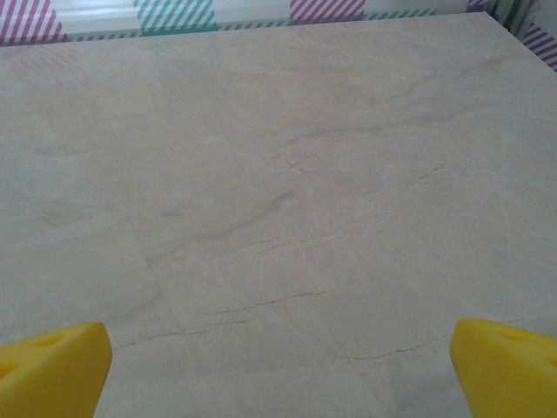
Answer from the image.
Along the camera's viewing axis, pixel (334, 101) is 11 inches out.
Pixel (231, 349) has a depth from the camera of 6 inches.
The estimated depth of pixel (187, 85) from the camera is 12 inches.
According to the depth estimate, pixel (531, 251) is 7 inches from the camera.
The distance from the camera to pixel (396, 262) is 7 inches.
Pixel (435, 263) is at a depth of 7 inches.
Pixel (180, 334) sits 6 inches from the camera.
